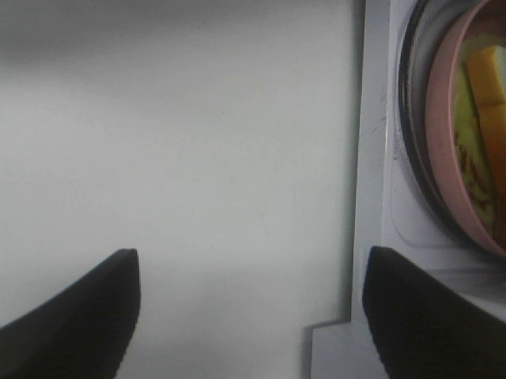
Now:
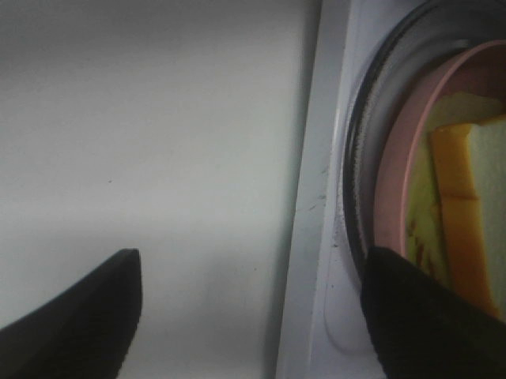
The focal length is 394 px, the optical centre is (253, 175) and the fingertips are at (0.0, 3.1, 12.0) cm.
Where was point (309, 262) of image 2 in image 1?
[375, 173]
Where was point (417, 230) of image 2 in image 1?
[461, 139]
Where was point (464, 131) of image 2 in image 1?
[491, 50]
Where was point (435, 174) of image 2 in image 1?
[471, 92]
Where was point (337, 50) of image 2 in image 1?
[383, 7]
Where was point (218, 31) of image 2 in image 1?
out of view
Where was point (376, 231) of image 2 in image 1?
[429, 145]
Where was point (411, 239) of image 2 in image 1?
[456, 147]
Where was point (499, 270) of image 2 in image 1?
out of view
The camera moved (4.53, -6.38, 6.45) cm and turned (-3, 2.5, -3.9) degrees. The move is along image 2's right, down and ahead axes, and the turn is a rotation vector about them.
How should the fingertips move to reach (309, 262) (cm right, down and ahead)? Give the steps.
Match in image 1: (375, 173)
Lens distortion: small
Without the rotation = (375, 173) rotated by (3, -2.5, 3.9) degrees = (357, 160)
Shift in y = 160 - 262 = -102 px
Pixels from centre = 160 - 175 = -15 px
Depth = (focal length × move down - pixels from centre × move ahead) / shift = (394 × (-6.38) - (-15) × 6.45) / (-102) = (-2513.72 - (-96.75)) / (-102) = -2416.97 / (-102) = 23.7 cm
Right of the camera = (x - centre x) × depth / focal length = (309 - 253) × 23.7 / 394 = 3.4 cm
Down from the camera = (y - centre y) × depth / focal length = (262 - 175) × 23.7 / 394 = 5.2 cm
Offset = (right, down, depth) - fingertips = (3.4, 5.2, 23.7) - (0.0, 3.1, 12.0) = (3.4, 2.1, 11.7) cm
Between the fingers? no
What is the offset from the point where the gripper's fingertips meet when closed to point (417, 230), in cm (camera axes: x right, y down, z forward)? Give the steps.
Match in image 1: (461, 139)
Lens distortion: small
Without the rotation = (461, 139) rotated by (3, -2.5, 3.9) degrees = (443, 133)
Shift in y = 133 - 230 = -97 px
Pixels from centre = 133 - 175 = -42 px
Depth = (focal length × move down - pixels from centre × move ahead) / shift = (394 × (-6.38) - (-42) × 6.45) / (-97) = (-2513.72 - (-270.9)) / (-97) = -2242.82 / (-97) = 23.1 cm
Right of the camera = (x - centre x) × depth / focal length = (417 - 253) × 23.1 / 394 = 9.6 cm
Down from the camera = (y - centre y) × depth / focal length = (230 - 175) × 23.1 / 394 = 3.2 cm
Offset = (right, down, depth) - fingertips = (9.6, 3.2, 23.1) - (0.0, 3.1, 12.0) = (9.6, 0.1, 11.1) cm
Between the fingers? no
